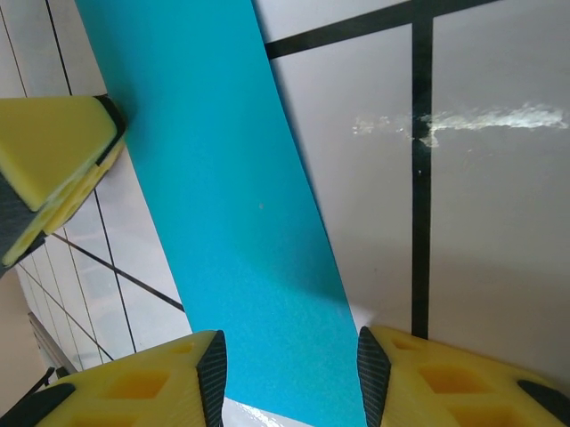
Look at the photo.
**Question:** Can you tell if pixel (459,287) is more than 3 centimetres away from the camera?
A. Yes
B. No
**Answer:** A.

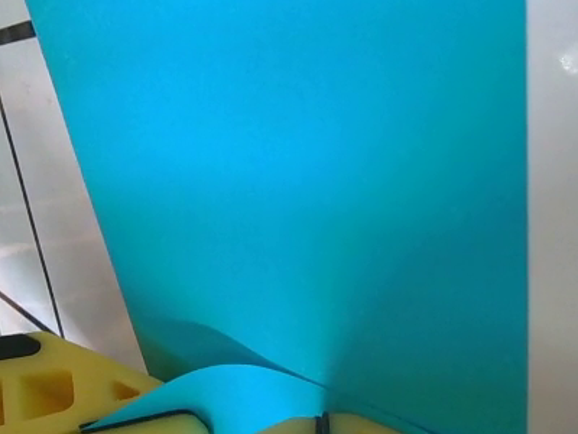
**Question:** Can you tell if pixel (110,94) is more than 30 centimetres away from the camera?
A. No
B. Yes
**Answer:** A.

